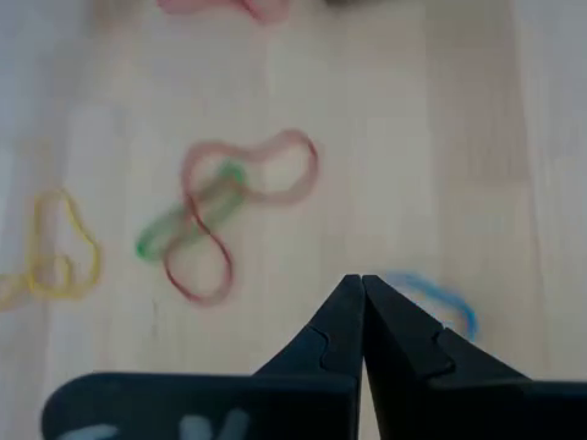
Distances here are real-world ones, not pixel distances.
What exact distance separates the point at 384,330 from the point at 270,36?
0.220 m

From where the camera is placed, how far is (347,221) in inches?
8.34

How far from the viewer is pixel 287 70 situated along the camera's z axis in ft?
0.784

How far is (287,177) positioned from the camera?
226 millimetres

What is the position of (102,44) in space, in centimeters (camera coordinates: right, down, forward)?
(-13.2, -12.1, 27.9)

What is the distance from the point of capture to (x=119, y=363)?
0.229 m

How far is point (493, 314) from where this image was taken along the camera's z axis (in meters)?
0.185

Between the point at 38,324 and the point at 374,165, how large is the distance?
224mm

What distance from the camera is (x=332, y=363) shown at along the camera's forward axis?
6.0 centimetres

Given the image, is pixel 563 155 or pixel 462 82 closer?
pixel 563 155

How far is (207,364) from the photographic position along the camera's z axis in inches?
8.50

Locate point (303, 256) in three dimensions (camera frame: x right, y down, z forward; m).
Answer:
(0.006, 0.020, 0.214)

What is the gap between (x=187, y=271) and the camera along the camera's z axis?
0.754 feet

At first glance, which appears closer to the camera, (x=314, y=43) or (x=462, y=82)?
(x=462, y=82)

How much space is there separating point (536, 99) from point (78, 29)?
0.985 ft

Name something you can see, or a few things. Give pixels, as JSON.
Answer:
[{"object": "blue band", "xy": [442, 297]}]

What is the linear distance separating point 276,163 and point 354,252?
68 mm

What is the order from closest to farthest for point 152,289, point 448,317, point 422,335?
point 422,335 → point 448,317 → point 152,289
